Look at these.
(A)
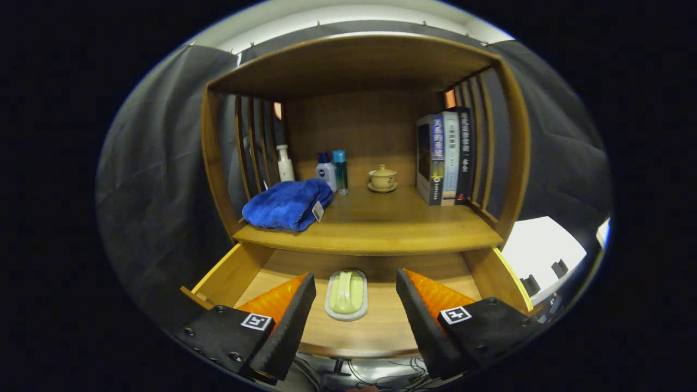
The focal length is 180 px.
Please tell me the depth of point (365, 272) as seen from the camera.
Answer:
36.8 cm
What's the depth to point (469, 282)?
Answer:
29.0 cm
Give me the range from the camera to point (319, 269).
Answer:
38.9 cm
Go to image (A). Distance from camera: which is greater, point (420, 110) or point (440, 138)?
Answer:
Point (420, 110)
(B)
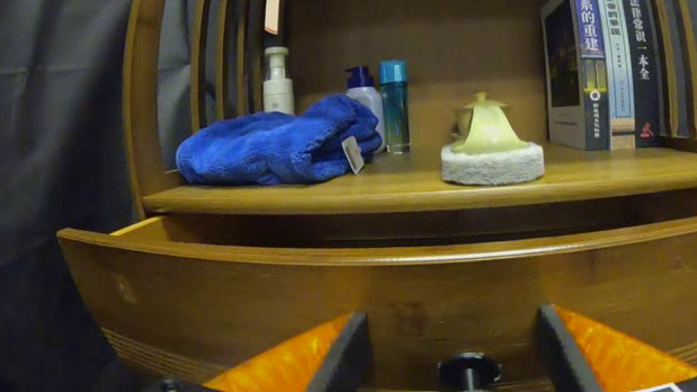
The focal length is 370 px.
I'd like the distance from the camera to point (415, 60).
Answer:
57.8 cm
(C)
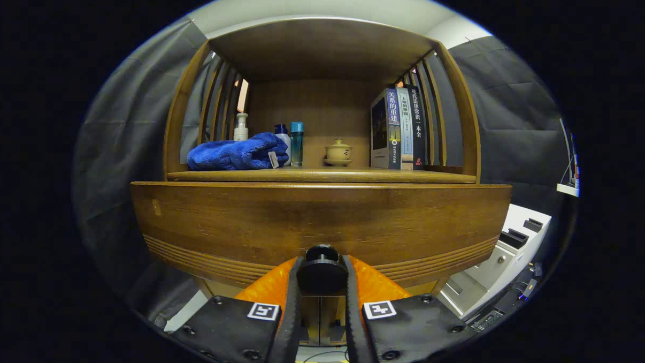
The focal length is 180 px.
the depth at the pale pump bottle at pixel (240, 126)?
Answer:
48.5 cm
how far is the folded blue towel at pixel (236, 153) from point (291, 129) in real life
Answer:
27.8 cm
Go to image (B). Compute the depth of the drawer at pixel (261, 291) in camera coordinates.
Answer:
16.3 cm
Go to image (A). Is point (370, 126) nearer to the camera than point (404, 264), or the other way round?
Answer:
Point (404, 264)
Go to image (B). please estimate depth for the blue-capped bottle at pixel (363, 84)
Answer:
52.8 cm
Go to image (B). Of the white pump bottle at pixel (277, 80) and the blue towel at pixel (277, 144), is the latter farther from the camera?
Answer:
No
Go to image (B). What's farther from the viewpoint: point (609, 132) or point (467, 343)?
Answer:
Point (609, 132)
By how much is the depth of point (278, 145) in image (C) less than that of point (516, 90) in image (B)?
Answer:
15.7 cm
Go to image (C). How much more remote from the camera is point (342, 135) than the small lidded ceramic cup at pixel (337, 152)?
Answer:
8.7 cm
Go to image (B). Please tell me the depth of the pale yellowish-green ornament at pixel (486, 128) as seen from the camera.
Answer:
25.3 cm
